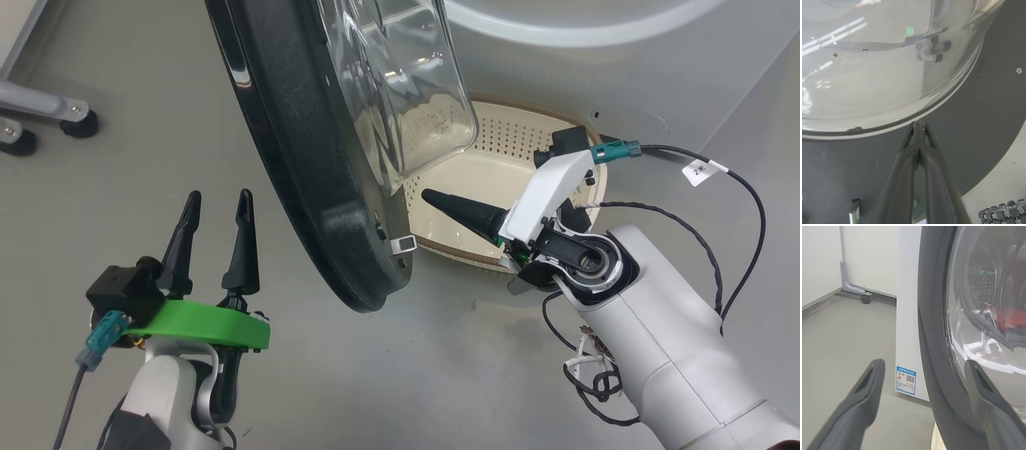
depth check: the blue label located at (906,380) vs the spot at (838,352), which is farther
1: the blue label located at (906,380) 2: the spot at (838,352)
2

What's the z-distance of the spot at (833,353) from the camera?
1: 49.0 centimeters 2: 80.4 centimeters
2

For this image, determine the depth of the spot at (899,384).
1: 130.7 centimeters 2: 61.9 centimeters
2

closest to cam between the spot at (841,376) and the spot at (836,343)?
1: the spot at (841,376) 2: the spot at (836,343)
1

Can you tell if the spot at (822,357) is more than 200 centimeters away from the camera?
1: No 2: Yes
1

